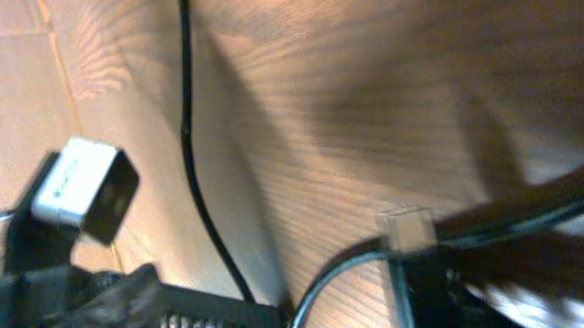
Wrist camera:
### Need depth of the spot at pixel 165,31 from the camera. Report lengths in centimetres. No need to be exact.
About 18 centimetres.

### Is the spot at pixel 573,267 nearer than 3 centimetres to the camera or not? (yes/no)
No.

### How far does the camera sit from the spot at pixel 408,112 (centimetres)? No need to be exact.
About 8 centimetres.

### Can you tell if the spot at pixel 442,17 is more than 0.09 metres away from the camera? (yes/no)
No.

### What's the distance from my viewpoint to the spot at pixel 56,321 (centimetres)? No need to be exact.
About 12 centimetres.

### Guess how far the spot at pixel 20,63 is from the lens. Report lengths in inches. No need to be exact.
About 23 inches.

